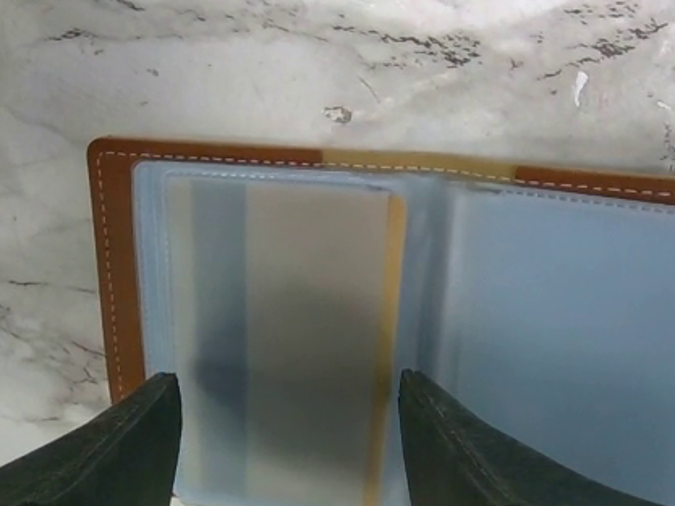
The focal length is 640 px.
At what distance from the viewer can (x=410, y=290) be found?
143 millimetres

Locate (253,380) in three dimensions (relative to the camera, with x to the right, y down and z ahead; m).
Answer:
(-0.021, 0.032, 0.156)

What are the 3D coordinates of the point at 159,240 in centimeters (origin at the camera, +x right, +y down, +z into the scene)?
(-4.2, -0.3, 15.0)

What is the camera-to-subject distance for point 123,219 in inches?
6.12

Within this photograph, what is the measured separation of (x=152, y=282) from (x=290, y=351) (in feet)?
0.124

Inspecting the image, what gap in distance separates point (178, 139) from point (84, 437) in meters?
0.079

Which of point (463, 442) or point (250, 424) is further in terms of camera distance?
point (250, 424)

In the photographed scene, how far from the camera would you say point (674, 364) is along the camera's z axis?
0.395ft

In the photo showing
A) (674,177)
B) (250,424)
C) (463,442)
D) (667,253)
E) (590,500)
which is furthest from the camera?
(250,424)

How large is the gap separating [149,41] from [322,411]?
97 mm

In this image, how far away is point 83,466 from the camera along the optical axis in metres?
0.086

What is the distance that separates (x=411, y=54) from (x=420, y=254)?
0.141ft

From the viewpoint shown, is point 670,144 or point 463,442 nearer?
point 463,442

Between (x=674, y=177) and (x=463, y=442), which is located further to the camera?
(x=674, y=177)

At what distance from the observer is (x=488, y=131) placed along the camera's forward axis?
142 mm

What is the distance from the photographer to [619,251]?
0.123 metres

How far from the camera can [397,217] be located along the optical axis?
0.139m

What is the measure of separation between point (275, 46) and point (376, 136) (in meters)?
0.030

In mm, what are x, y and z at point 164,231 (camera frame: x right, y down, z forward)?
(-41, -5, 148)

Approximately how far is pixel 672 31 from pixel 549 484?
0.098m

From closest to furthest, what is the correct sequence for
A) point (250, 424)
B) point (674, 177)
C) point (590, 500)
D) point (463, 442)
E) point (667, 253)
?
point (590, 500), point (463, 442), point (667, 253), point (674, 177), point (250, 424)

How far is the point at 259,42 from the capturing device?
14.5 cm

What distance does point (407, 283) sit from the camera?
14.3cm
